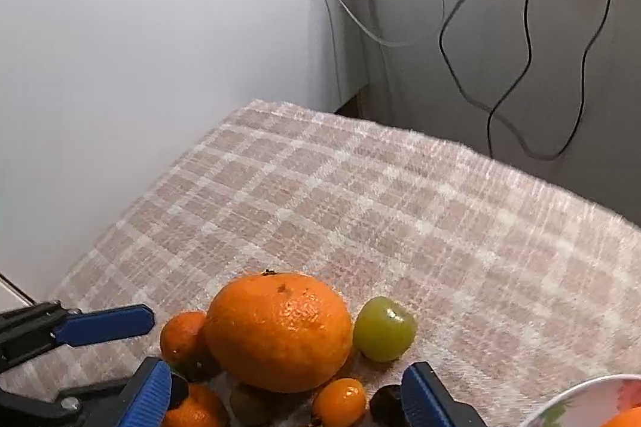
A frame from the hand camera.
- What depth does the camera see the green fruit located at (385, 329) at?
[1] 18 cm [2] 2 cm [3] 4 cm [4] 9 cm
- [1]
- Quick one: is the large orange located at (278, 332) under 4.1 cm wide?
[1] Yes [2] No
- [2]
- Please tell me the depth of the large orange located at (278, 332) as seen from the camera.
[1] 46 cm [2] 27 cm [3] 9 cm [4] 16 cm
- [4]
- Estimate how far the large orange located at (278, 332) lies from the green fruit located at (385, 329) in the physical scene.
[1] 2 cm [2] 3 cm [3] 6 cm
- [3]
